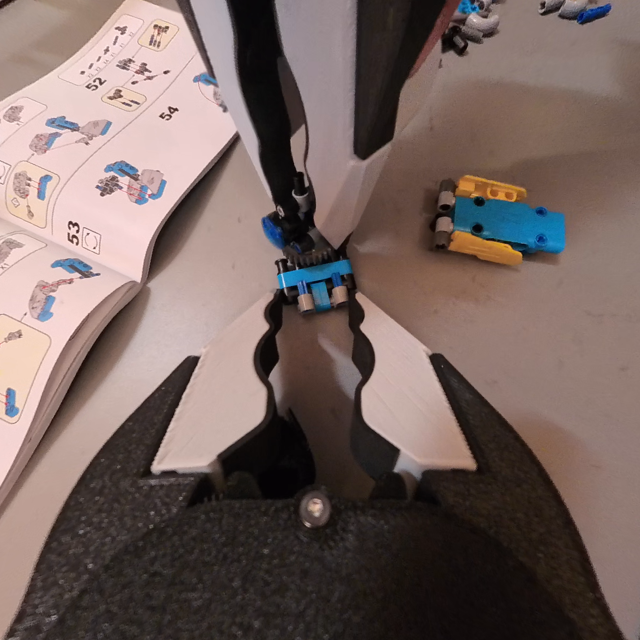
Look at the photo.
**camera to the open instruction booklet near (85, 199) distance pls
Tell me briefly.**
153 mm or so.

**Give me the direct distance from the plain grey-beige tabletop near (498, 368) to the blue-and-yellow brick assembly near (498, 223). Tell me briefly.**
About 74 mm.

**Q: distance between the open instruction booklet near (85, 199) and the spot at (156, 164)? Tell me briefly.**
My estimate is 41 mm.

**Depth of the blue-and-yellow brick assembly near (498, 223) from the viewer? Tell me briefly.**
Roughly 150 mm from the viewpoint.

